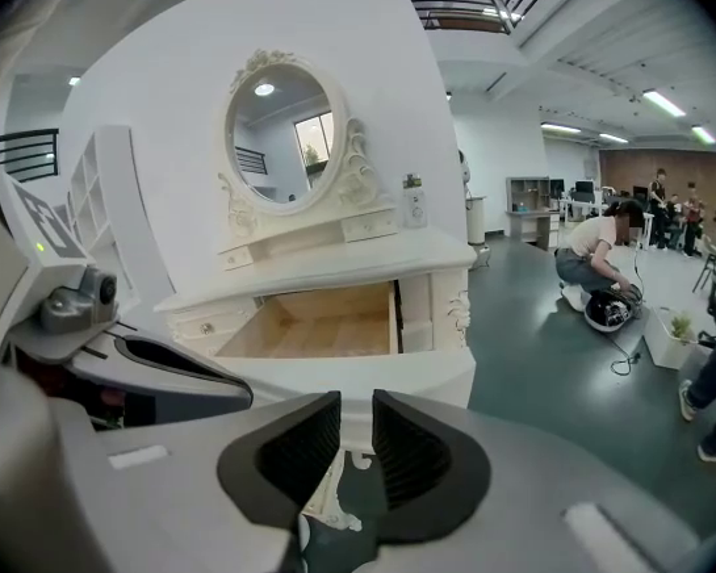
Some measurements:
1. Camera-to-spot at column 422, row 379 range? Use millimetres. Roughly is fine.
146 mm.
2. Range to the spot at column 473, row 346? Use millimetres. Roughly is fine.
1096 mm.
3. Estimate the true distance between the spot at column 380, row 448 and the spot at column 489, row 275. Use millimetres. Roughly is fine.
2302 mm.
